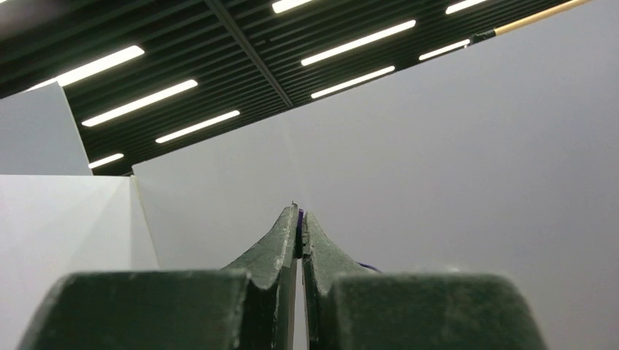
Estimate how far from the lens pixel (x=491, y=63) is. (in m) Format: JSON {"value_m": 0.681}
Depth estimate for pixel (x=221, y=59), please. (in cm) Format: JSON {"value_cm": 276.9}
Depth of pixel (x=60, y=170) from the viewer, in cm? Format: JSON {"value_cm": 76.0}
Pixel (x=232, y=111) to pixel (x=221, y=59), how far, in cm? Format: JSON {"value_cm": 115.5}
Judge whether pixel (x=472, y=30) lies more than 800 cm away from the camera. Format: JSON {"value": false}
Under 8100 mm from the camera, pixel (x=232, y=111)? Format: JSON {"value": true}
